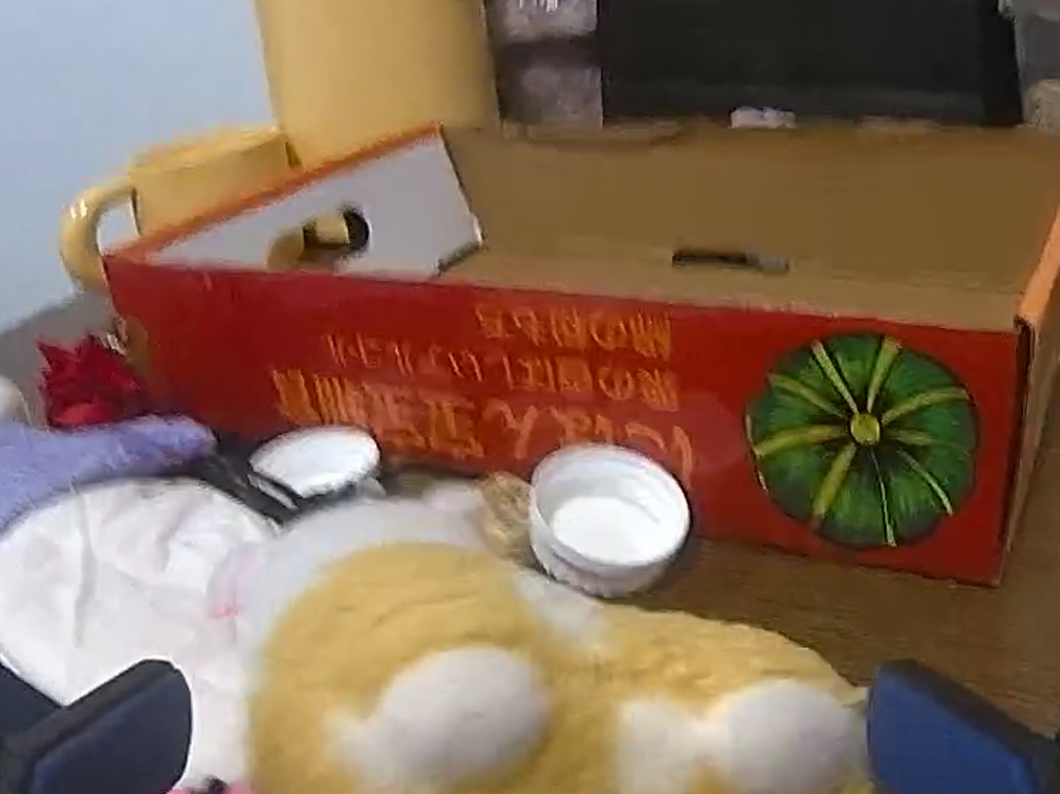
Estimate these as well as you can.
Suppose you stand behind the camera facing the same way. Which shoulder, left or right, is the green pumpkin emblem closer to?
right
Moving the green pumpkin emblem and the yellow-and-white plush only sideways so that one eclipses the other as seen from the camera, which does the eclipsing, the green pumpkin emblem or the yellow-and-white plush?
the yellow-and-white plush
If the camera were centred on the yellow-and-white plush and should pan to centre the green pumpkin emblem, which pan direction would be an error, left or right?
left
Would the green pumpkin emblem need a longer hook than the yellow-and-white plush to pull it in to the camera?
yes
